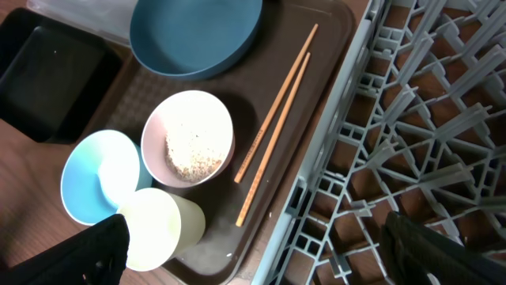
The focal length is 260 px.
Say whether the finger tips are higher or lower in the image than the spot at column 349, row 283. Higher
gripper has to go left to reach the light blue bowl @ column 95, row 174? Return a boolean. True
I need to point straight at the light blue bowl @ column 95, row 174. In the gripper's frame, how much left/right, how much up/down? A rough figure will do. Left 226mm, down 126mm
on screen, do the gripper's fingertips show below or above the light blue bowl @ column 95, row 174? Below
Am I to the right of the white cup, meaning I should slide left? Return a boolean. True
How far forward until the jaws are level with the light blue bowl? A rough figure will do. Roughly 242mm
